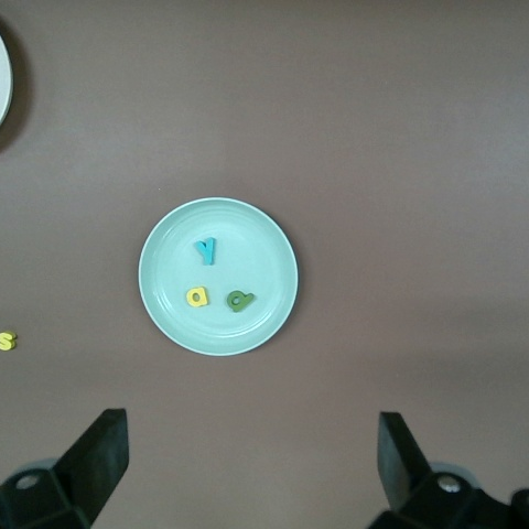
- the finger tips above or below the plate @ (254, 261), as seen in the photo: Below
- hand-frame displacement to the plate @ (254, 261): Left by 25 mm, up by 21 mm and forward by 387 mm
